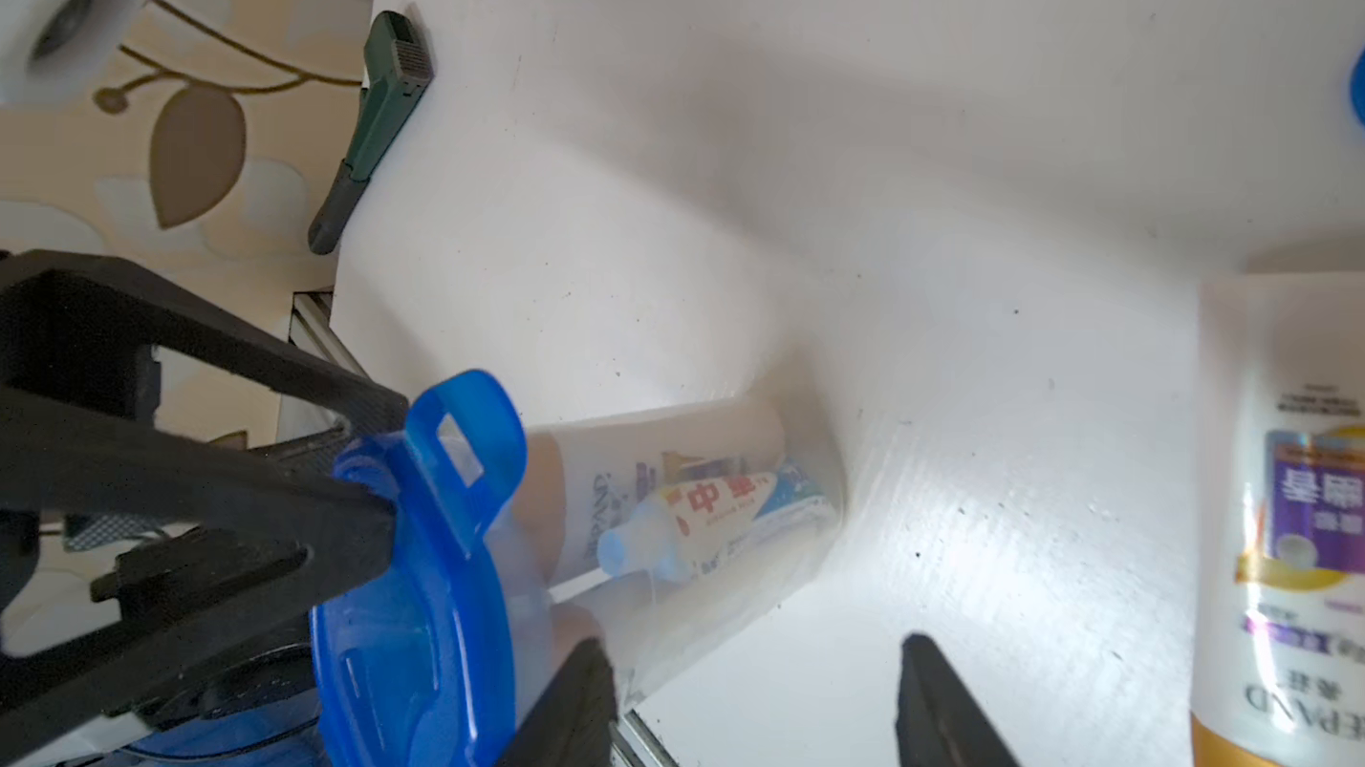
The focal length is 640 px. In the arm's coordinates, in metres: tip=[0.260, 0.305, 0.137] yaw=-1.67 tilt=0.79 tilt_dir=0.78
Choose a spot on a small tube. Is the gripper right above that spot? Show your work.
Small tube: at (710, 524)
Where the gripper would land: (1005, 491)
Error right in the image ≈ -0.064 m
Error up in the image ≈ -0.007 m
Image right, in the arm's axes = (cos(yaw), sin(yaw)) = (cos(-1.67), sin(-1.67)) = (-0.099, -0.995)
Image up, in the arm's axes = (-sin(yaw), cos(yaw)) = (0.995, -0.099)
Move = error right * image right + error up * image up = -0.064 * (-0.099, -0.995) + (-0.007) * (0.995, -0.099) = (-0.001, 0.064) m
Goal = tip + move = (0.260, 0.305) + (-0.001, 0.064) = (0.259, 0.369) m
Length of the move = sqrt((-0.001)^2 + 0.064^2) = 0.064 m
Lined up (within 0.02 m)? 0.064 >= 0.02, so no
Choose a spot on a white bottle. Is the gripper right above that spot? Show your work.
White bottle: at (662, 472)
Where the gripper would land: (1005, 491)
Error right in the image ≈ -0.074 m
Error up in the image ≈ 0.008 m
Image right, in the arm's axes = (cos(yaw), sin(yaw)) = (cos(-1.67), sin(-1.67)) = (-0.099, -0.995)
Image up, in the arm's axes = (-sin(yaw), cos(yaw)) = (0.995, -0.099)
Move = error right * image right + error up * image up = -0.074 * (-0.099, -0.995) + 0.008 * (0.995, -0.099) = (0.015, 0.073) m
Goal = tip + move = (0.260, 0.305) + (0.015, 0.073) = (0.275, 0.378) m
Length of the move = sqrt(0.015^2 + 0.073^2) = 0.075 m
Lined up (within 0.02 m)? 0.075 >= 0.02, so no
